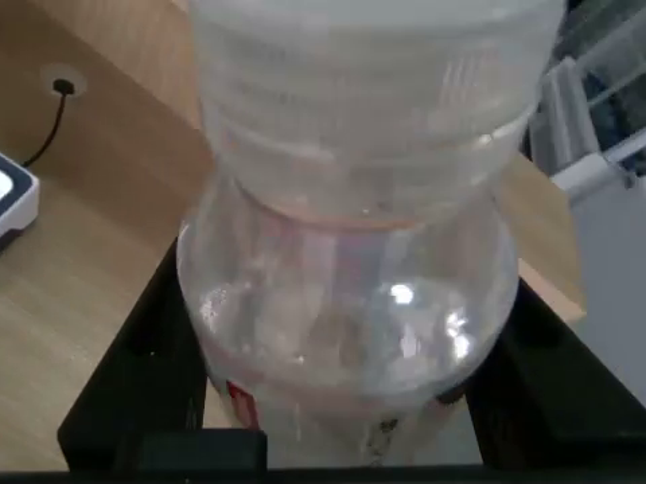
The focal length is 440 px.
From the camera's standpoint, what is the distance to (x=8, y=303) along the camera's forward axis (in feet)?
1.210

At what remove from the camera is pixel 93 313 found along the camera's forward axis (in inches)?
16.01

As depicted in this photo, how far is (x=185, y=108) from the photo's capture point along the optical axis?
0.555 m

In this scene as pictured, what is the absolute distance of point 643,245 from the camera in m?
2.139

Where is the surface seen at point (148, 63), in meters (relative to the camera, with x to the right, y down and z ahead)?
(-0.216, -0.221, 0.525)

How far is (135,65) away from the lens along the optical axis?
532mm

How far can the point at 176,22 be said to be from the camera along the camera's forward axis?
47.9cm

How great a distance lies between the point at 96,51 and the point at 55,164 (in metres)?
0.180

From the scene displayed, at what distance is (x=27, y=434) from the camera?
342 mm

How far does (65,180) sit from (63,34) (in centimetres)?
21.2

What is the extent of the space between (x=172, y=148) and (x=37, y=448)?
35.0 centimetres

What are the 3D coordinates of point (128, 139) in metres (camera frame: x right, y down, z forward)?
(-0.232, -0.123, 0.504)

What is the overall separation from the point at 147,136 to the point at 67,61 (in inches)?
5.08

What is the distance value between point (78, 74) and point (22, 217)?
22.6 centimetres

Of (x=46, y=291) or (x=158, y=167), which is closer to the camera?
(x=46, y=291)

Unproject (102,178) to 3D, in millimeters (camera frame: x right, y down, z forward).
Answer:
(-245, -71, 467)

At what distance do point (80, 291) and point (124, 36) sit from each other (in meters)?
0.315

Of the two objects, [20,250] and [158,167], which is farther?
[158,167]

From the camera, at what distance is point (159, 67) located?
20.65 inches

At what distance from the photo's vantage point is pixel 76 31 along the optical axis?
20.66 inches
